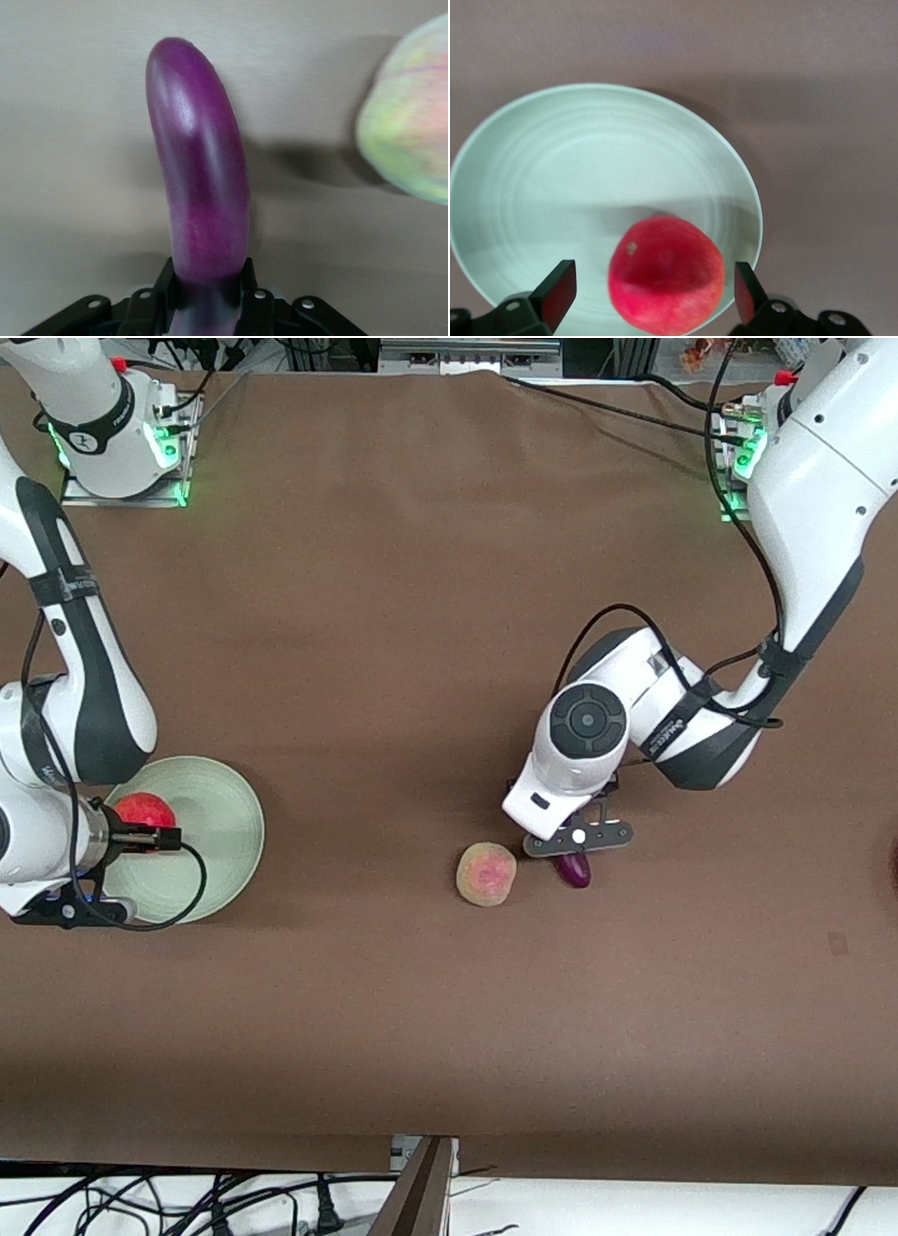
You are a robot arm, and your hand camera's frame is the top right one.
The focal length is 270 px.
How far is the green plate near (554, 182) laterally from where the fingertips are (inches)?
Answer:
Looks like 3.2in to the left.
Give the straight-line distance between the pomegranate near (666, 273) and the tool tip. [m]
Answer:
Distance is 0.015m.
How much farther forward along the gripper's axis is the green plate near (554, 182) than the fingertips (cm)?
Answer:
Approx. 4.8cm.
